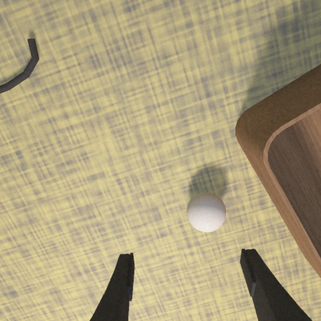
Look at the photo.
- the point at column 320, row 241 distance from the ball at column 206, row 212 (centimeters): 15.5
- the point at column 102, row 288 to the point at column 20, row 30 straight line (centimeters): 29.1
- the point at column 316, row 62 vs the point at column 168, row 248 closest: point at column 316, row 62
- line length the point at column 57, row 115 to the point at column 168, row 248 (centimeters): 18.9
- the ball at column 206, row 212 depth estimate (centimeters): 26.7
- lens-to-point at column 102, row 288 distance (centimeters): 34.3
